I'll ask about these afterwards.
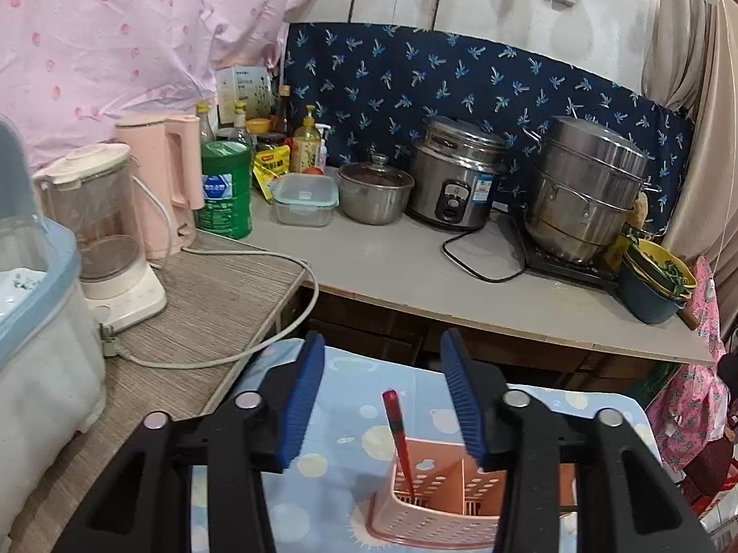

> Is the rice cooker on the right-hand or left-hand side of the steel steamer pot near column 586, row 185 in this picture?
Left
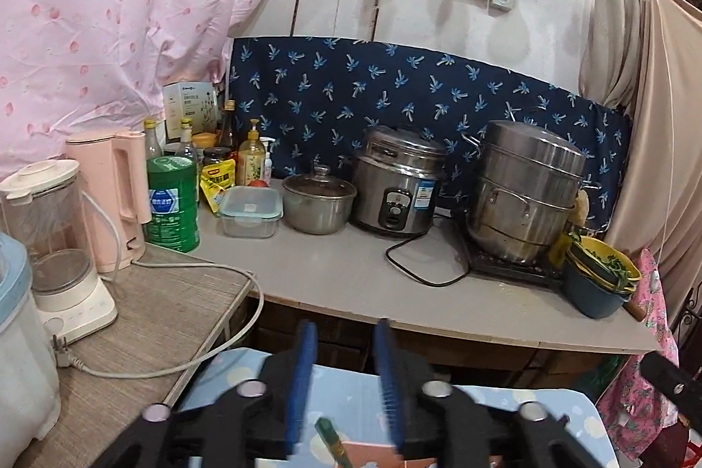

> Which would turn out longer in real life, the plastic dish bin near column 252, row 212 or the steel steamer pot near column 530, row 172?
The steel steamer pot
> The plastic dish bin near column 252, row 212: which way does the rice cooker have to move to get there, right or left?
Left
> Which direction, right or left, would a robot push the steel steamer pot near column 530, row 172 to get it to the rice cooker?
Left
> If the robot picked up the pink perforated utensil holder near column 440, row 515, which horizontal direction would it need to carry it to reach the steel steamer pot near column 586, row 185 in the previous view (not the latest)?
Right
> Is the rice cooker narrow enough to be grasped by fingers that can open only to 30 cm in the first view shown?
Yep
